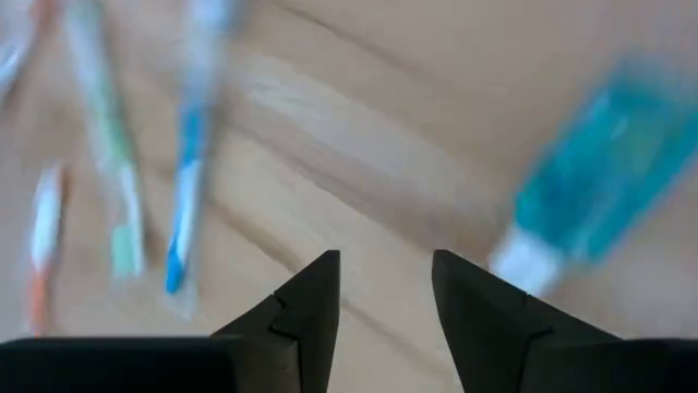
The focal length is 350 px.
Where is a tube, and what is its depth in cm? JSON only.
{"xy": [594, 191], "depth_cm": 13.6}
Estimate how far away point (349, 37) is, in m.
0.170
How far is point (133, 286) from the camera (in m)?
0.230
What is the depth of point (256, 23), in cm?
18.8
